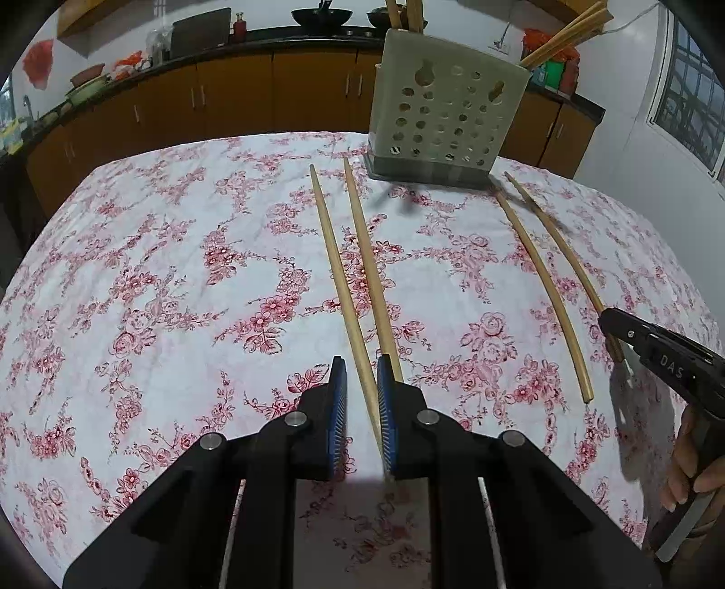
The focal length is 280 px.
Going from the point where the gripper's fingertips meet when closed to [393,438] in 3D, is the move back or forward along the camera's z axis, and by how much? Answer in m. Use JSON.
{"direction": "back", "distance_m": 0.066}

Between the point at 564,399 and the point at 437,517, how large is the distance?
0.471ft

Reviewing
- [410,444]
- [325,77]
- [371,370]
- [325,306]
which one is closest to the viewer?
[410,444]

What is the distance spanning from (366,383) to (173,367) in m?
0.10

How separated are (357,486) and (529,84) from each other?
1.74 meters

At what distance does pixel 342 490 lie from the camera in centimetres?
9.7

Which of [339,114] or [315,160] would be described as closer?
[315,160]

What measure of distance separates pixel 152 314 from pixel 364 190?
0.634ft

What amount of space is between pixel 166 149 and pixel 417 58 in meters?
0.34

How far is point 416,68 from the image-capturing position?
6.41 inches

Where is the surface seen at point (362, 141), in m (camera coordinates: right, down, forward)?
(0.002, -0.187, 0.307)

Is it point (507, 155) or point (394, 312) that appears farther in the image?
point (507, 155)

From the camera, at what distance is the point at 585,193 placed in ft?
1.19

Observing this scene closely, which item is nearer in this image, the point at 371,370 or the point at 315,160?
the point at 371,370

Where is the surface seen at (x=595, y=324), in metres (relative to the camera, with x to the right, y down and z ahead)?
(0.192, 0.025, 0.169)

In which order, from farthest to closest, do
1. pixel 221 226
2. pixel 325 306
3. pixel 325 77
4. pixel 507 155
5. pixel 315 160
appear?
pixel 507 155 > pixel 325 77 > pixel 315 160 > pixel 221 226 > pixel 325 306

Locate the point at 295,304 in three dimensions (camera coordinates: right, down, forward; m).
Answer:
(-0.037, 0.006, 0.154)

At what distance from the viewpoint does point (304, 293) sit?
0.523 ft

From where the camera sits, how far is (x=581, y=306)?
17.9 cm

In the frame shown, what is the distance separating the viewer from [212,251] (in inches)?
6.78

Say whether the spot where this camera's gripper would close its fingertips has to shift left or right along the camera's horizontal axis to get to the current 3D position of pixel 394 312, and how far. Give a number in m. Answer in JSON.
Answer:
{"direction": "right", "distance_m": 0.019}

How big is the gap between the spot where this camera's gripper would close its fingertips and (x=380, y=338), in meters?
0.02

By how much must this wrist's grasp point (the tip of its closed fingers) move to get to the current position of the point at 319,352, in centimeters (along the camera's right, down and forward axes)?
(-2.1, -0.5, 0.7)

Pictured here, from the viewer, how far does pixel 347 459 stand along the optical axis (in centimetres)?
10.7

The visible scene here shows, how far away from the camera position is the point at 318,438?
6.2 centimetres

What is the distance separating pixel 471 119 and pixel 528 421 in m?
0.24

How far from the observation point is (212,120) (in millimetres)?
1065
